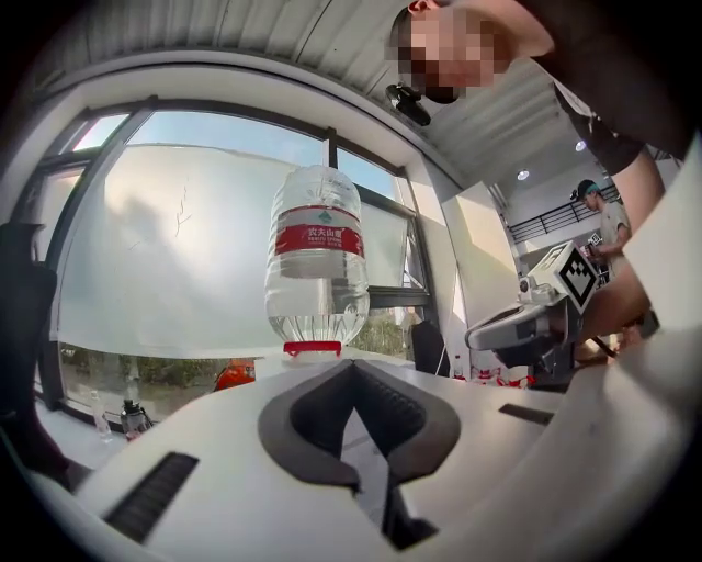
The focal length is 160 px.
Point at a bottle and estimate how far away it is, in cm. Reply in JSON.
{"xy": [318, 263], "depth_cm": 29.1}
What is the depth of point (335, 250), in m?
0.308
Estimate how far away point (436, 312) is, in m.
1.285
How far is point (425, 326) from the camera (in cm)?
103.7
